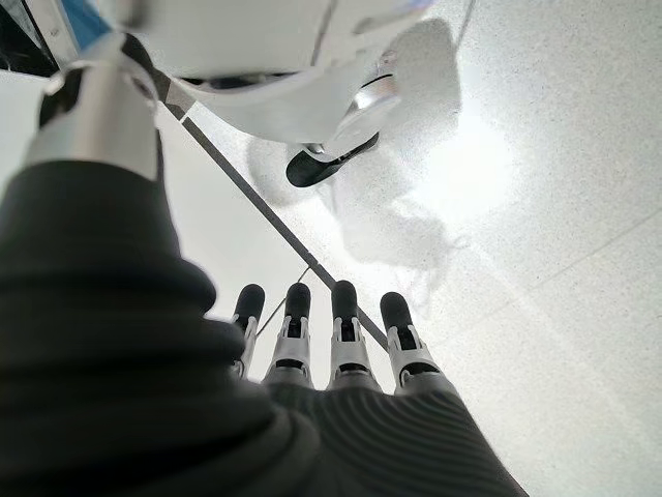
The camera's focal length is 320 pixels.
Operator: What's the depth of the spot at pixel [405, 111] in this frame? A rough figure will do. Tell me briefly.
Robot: It's roughly 580 millimeters from the lens.
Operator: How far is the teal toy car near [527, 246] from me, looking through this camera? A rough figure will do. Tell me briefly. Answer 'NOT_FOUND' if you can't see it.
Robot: NOT_FOUND
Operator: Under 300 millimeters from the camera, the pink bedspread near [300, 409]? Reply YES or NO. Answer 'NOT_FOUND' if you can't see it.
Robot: NOT_FOUND
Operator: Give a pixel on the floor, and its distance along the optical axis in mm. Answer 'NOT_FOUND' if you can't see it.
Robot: [538, 207], 576 millimeters
